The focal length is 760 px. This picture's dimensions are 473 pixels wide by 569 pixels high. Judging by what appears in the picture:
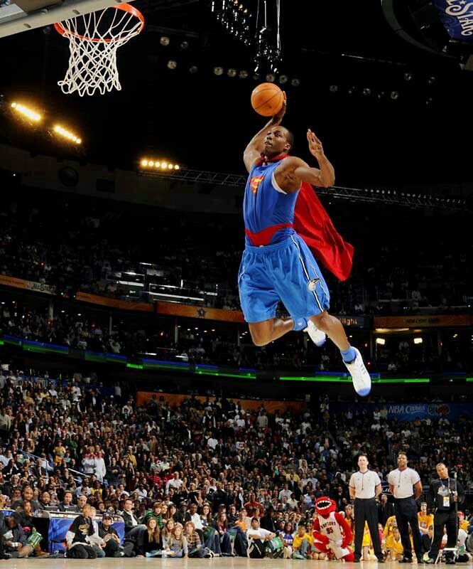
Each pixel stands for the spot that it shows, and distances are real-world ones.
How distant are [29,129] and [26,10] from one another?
25.0 m

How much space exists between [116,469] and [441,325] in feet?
65.9

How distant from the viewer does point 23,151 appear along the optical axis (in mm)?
34312

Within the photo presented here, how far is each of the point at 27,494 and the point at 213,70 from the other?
16.2 metres

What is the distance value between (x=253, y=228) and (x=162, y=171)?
23172mm

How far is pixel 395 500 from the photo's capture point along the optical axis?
39.2 feet

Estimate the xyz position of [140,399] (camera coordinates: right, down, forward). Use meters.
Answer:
(-4.10, 4.88, 32.50)

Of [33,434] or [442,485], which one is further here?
[33,434]

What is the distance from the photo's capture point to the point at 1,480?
16172mm

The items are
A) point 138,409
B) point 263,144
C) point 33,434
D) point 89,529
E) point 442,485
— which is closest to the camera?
point 263,144

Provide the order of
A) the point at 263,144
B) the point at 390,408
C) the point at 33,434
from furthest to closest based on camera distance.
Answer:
the point at 390,408, the point at 33,434, the point at 263,144

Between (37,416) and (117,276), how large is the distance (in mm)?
12948

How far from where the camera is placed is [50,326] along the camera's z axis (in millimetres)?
30281

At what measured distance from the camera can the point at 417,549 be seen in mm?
11508

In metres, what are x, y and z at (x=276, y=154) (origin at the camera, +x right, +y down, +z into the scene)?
(0.42, -1.34, 7.92)

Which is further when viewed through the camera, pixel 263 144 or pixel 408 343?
pixel 408 343

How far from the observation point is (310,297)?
7.68 meters

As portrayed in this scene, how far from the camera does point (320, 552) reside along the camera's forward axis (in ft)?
50.9

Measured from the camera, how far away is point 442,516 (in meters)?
11.9

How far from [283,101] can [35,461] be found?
14.2m

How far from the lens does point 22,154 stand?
34281 mm

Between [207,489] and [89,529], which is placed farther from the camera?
[207,489]

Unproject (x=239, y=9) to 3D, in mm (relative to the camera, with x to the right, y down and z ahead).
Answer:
(81, -6917, 19234)
